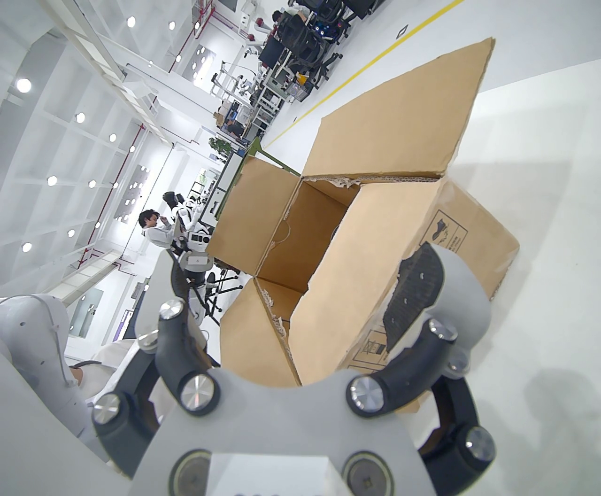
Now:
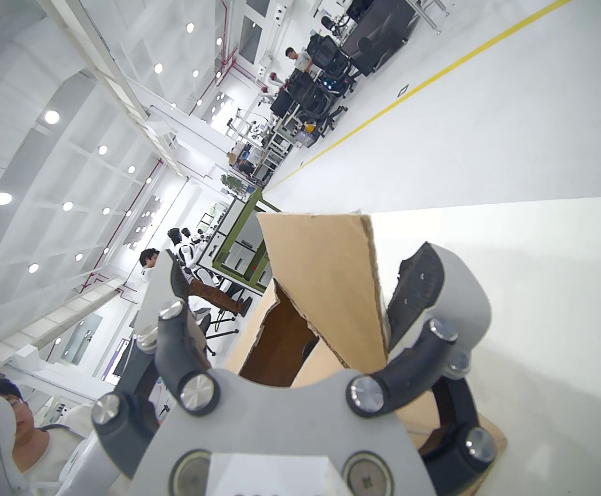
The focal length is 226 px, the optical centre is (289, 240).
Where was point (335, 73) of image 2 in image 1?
[328, 16]
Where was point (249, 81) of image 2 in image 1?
[231, 31]
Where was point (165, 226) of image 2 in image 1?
[155, 196]
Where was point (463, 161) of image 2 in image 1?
hidden
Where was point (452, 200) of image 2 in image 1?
hidden
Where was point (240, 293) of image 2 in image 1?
hidden
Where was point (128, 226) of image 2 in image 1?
[117, 198]
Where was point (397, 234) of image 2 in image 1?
hidden
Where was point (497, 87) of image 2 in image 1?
[497, 23]
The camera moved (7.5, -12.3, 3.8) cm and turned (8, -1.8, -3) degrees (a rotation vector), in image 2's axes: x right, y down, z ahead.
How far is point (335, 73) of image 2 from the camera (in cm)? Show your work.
In image 1: (328, 16)
Lens distortion: too large to triangulate
Depth by eye ~ 387.5 cm
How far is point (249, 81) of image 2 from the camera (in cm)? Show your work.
In image 1: (231, 31)
Lens distortion: too large to triangulate
Depth by eye ~ 621.2 cm
